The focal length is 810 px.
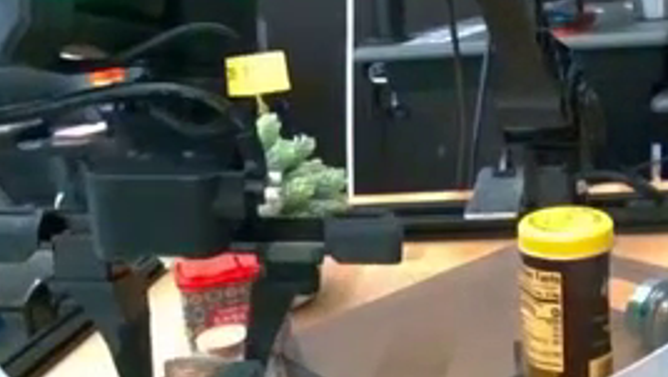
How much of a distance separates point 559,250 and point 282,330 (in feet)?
0.476

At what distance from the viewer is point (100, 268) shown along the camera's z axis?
13.11 inches

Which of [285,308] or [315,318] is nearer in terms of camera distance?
[285,308]

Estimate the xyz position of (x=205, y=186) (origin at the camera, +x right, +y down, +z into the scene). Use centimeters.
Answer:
(-4.4, 0.0, 28.1)

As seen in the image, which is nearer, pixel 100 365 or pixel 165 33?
pixel 165 33

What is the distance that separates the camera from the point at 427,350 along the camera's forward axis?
0.441 meters

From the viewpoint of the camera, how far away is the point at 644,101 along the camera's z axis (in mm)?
1024

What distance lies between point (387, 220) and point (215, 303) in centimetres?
20.2

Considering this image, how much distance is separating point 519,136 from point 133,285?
475mm

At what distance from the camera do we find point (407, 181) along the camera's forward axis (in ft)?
4.114

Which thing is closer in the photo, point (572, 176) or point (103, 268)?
point (103, 268)

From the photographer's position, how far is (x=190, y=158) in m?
0.297

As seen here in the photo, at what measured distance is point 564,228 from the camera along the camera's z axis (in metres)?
0.405

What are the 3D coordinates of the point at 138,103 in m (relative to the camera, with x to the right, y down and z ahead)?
(-0.072, -0.031, 0.307)

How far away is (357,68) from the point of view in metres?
1.224

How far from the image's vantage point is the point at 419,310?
0.436 m

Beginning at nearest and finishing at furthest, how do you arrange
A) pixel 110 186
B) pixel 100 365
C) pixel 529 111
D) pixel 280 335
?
pixel 110 186 < pixel 280 335 < pixel 100 365 < pixel 529 111

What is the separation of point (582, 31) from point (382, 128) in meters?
0.325

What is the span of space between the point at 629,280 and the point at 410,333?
0.519 feet

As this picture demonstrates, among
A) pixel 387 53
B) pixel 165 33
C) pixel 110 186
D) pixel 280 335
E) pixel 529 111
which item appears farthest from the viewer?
pixel 387 53

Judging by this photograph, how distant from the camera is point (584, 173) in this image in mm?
743

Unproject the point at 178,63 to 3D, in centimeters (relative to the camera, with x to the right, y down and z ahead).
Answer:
(-6.0, -4.7, 32.2)

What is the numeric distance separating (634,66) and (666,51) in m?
0.045
